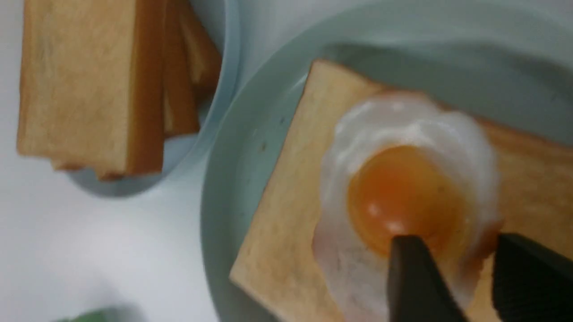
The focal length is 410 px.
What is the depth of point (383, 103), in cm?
14.0
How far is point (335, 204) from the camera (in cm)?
14.5
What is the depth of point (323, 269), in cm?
15.1
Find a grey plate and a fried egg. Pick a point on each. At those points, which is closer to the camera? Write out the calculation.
Grey plate: at (494, 69), depth ≈ 14.7 cm
Fried egg: at (408, 171), depth ≈ 12.3 cm
Depths: 12.3 < 14.7
Closer to the camera: fried egg
